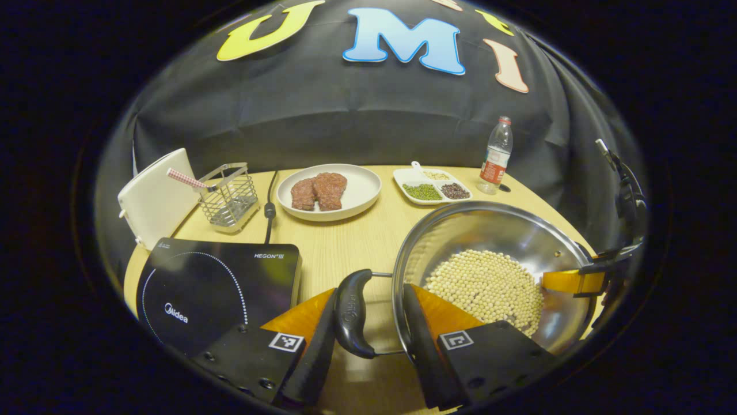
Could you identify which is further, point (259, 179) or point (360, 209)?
point (259, 179)

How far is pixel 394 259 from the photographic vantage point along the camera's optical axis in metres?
0.25

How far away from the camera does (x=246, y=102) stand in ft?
1.14

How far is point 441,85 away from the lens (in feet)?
1.28

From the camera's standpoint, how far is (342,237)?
288 mm

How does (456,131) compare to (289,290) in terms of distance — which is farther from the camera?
(456,131)

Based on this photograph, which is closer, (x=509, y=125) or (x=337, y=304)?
(x=337, y=304)

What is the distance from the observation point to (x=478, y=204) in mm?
214

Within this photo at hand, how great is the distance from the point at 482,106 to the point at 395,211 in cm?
51.6

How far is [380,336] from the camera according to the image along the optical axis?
0.15m

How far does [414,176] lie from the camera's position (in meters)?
0.45

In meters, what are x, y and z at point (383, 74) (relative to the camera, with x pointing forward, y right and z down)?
(0.368, 0.042, -0.418)

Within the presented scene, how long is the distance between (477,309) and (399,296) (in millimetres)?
119

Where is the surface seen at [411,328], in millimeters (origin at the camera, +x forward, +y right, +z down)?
(88, 27, 81)

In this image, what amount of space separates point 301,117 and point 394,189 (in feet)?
1.10

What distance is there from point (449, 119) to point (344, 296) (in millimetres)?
576

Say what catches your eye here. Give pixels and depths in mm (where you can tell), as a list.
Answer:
- black induction cooktop (213,282)
- white board (155,196)
- wire basket (230,196)
- water bottle (496,155)
- plate (363,184): 415 mm
- steel pot (489,227): 219 mm

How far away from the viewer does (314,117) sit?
427mm
